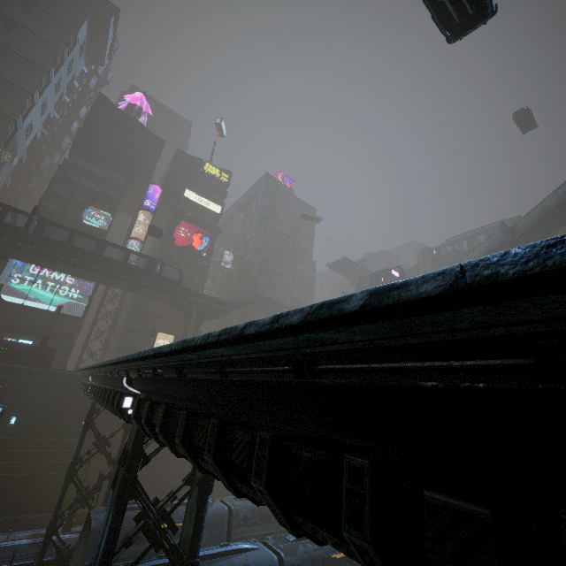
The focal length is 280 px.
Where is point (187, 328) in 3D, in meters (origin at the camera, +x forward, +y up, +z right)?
(41.19, -6.63, -13.84)

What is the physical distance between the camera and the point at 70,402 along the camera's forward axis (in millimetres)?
28672

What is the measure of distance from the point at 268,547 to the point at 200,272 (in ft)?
136

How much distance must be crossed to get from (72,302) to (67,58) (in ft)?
163

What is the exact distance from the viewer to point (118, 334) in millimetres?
45250

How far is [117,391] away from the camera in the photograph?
1277cm

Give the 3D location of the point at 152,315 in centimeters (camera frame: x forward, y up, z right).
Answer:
(4662, -532, -2149)

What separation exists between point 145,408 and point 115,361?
1.50 meters

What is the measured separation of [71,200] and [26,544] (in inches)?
1544

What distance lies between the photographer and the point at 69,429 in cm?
2814

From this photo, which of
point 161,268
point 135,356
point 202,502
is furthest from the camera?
point 161,268

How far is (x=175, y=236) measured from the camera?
49.3m

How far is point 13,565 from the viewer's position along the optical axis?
17.1m

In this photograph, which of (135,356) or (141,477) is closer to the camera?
(135,356)

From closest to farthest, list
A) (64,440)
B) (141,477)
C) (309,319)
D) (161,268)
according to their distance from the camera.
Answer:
(309,319), (64,440), (141,477), (161,268)

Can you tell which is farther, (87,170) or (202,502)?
(87,170)

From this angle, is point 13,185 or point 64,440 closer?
point 64,440

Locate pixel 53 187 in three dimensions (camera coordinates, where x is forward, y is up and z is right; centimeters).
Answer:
(4016, 1349, -3256)

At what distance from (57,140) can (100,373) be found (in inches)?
3232

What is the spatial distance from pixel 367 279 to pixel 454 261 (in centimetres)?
1813

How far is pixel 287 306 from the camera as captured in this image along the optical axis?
164 ft

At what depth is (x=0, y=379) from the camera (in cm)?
2594

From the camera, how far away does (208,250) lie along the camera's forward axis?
172 feet
